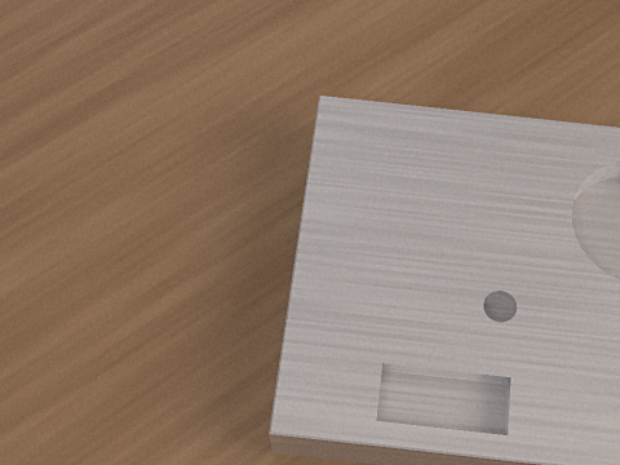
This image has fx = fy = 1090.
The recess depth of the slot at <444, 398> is 6 millimeters.
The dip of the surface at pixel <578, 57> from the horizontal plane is 0°.
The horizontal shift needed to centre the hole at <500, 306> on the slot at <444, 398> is 30 millimeters.
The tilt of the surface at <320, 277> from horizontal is 0°.
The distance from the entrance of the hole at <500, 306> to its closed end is 9 millimeters.
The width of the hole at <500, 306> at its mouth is 9 millimeters.
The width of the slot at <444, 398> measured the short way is 16 millimeters.
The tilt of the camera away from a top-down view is 25°.
